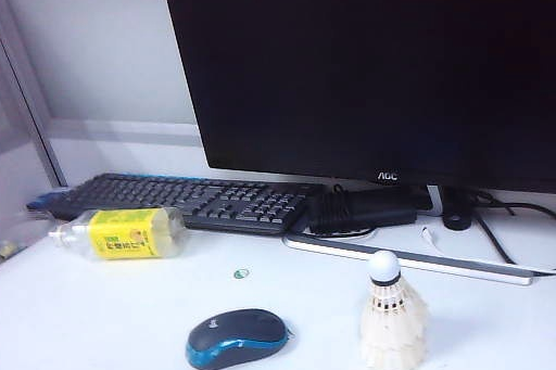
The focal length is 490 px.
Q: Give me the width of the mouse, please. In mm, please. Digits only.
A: 51
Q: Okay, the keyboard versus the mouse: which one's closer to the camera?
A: mouse
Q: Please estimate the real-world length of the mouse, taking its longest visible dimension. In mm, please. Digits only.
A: 96
